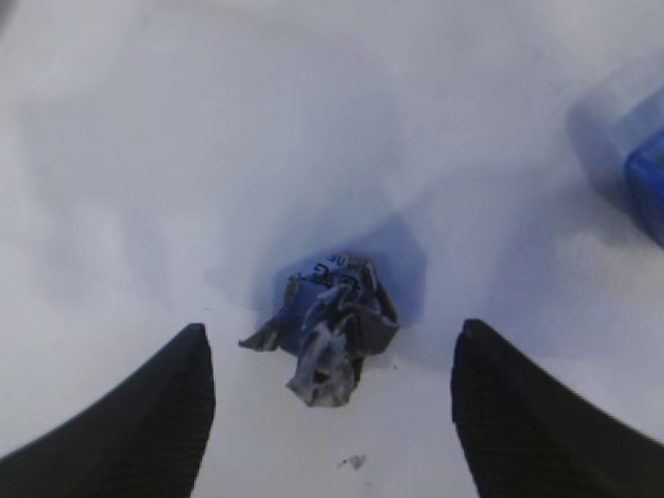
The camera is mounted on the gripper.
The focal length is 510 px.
Operator: Along the viewing direction, how far away is the crumpled paper ball at x=330, y=327? Report lengths in cm.
Robot: The camera is 11.3 cm from the crumpled paper ball at x=330, y=327.
Operator: Distance of the desk at x=157, y=156 from the lens? Report lengths in cm.
Robot: 12.7 cm.
Operator: Ranking pixel x=160, y=323 and pixel x=584, y=216 by distance from the camera, which comes out farther?
Robot: Pixel x=160, y=323 sits farther back.
